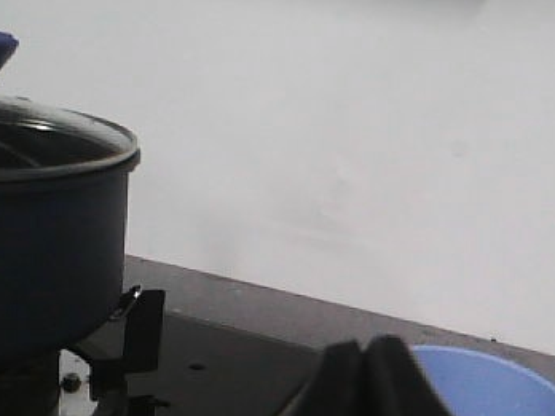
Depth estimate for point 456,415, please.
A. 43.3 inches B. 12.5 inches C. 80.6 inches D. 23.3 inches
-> B
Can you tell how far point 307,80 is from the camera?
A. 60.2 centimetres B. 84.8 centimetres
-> A
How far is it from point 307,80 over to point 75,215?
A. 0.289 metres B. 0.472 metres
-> A
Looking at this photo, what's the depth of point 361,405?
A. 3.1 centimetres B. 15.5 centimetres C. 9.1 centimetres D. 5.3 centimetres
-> C
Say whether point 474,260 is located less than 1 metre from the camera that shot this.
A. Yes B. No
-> A
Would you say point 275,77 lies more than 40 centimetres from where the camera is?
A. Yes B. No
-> A
